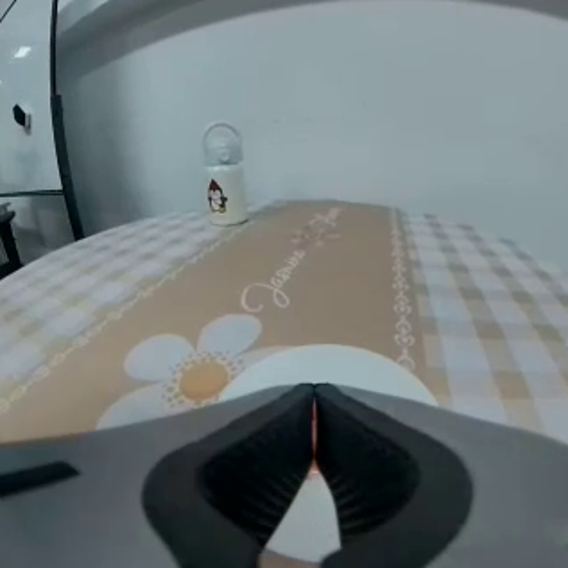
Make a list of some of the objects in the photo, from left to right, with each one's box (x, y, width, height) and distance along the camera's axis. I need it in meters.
1. white bottle: [202, 122, 45, 104]; 0.521 m
2. white plate: [220, 344, 217, 61]; 0.214 m

